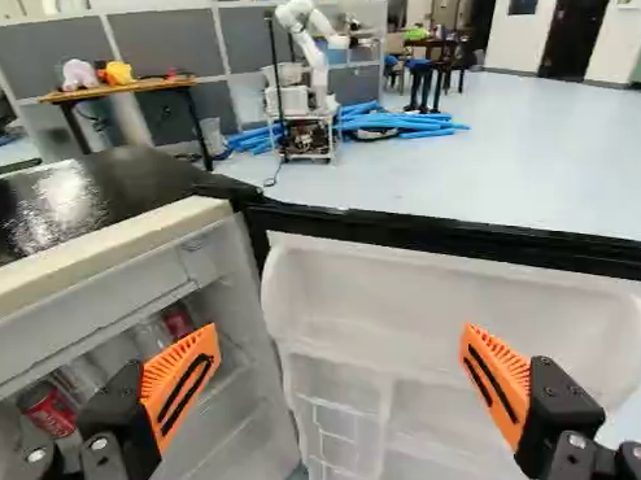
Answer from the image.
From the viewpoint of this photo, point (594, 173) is seven feet away.
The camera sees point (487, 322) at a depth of one foot.
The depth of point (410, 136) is eleven feet.
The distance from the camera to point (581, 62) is eighteen feet.
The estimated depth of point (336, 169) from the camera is nine feet.
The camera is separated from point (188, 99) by nine feet.
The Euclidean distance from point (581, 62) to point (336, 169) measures nineteen feet.
